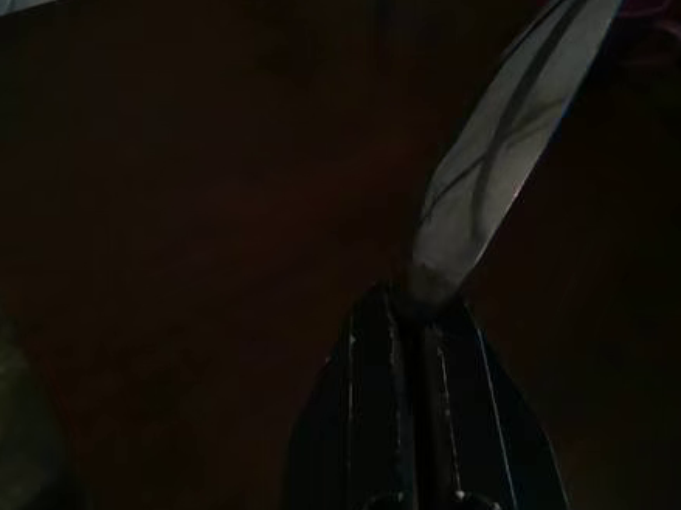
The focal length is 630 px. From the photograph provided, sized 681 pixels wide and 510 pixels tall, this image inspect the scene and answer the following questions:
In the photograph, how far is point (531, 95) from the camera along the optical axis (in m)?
0.07

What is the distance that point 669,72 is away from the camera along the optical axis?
0.44 metres

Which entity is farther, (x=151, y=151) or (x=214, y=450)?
(x=151, y=151)

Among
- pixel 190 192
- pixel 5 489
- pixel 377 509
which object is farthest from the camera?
pixel 5 489

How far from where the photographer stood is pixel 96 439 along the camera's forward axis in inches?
10.83

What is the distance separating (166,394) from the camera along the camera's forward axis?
28.5cm

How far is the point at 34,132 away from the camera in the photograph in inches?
15.49

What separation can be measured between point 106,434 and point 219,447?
5.0cm

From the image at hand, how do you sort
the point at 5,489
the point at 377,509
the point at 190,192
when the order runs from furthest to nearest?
the point at 5,489
the point at 190,192
the point at 377,509

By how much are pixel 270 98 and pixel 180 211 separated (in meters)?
0.11

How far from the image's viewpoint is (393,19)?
48.2 centimetres

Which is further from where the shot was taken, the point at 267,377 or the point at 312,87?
the point at 312,87

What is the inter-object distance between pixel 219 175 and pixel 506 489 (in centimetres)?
32.3

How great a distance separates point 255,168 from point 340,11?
0.19m

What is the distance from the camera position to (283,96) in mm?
419

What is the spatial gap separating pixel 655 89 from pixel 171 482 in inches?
15.31

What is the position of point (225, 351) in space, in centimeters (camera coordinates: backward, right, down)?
(-29.8, -5.4, 4.5)

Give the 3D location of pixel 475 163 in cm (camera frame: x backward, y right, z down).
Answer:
(-7.9, 1.7, -1.2)

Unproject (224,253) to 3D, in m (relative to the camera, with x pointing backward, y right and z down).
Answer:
(-0.334, -0.061, -0.001)

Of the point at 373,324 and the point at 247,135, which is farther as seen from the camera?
the point at 247,135

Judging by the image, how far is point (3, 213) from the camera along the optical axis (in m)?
0.35

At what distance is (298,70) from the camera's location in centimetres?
43.8

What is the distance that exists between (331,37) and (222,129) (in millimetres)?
127
